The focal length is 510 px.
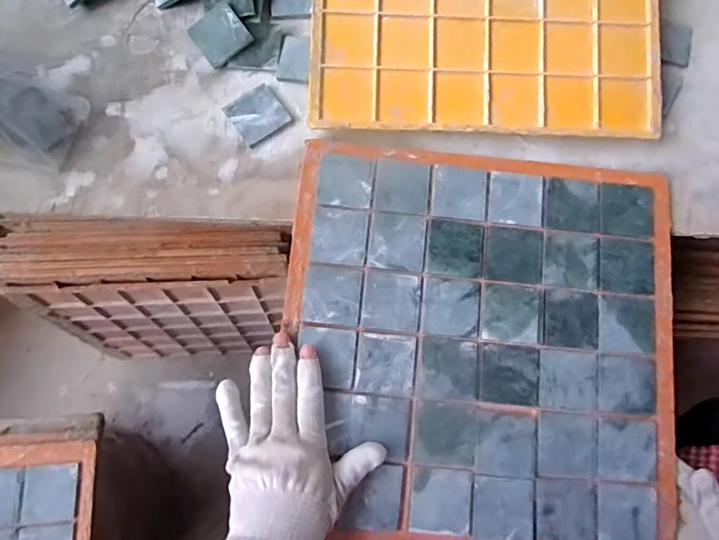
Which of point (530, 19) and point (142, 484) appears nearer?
point (530, 19)

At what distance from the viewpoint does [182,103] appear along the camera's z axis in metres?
0.474

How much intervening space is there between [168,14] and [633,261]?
50.5cm

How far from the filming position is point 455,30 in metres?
0.444

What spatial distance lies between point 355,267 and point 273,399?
12.7 cm

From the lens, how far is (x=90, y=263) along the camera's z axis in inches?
23.09

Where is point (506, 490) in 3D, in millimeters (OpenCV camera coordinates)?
(121, 177, 426)

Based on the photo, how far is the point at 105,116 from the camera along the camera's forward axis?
0.472 metres

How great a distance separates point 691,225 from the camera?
0.454 m

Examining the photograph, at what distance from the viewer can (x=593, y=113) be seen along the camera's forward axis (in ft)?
1.450

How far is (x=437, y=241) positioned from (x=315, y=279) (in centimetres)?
11.2

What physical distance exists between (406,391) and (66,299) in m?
0.442

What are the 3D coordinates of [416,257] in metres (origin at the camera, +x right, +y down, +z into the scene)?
(0.051, -0.013, 0.443)

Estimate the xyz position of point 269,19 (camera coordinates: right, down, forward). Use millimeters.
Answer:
(-90, -252, 488)

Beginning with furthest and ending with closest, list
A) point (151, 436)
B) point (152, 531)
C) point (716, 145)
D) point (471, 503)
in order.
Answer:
1. point (151, 436)
2. point (152, 531)
3. point (716, 145)
4. point (471, 503)

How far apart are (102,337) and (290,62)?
0.542m

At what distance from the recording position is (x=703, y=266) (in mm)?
594

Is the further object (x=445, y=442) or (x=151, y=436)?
(x=151, y=436)

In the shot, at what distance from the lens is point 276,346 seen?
433mm

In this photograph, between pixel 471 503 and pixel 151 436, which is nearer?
pixel 471 503

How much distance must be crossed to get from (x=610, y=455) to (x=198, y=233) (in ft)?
1.579

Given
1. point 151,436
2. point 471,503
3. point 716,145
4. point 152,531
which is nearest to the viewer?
point 471,503

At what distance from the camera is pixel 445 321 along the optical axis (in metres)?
0.438
